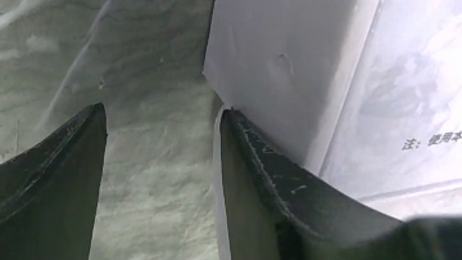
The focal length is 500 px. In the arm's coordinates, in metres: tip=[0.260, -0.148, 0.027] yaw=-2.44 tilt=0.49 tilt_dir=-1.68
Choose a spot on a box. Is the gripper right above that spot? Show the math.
Box: pixel (403, 36)
Where the gripper would land: (145, 86)
Offset right in the image ≈ 0.046 m
Offset up in the image ≈ 0.037 m
Image right, in the arm's axes = (cos(yaw), sin(yaw)) = (cos(-2.44), sin(-2.44)) = (-0.764, -0.645)
Image up, in the arm's axes = (-sin(yaw), cos(yaw)) = (0.645, -0.764)
Move = offset right × image right + offset up × image up = 0.046 × (-0.764, -0.645) + 0.037 × (0.645, -0.764) = (-0.011, -0.058) m
Target = tip + move = (0.260, -0.148) + (-0.011, -0.058) = (0.249, -0.206) m
Length of the move = √((-0.011)² + (-0.058)²) = 0.059 m
Lined up (within 0.02 m)? 0.059 ≥ 0.02, so no
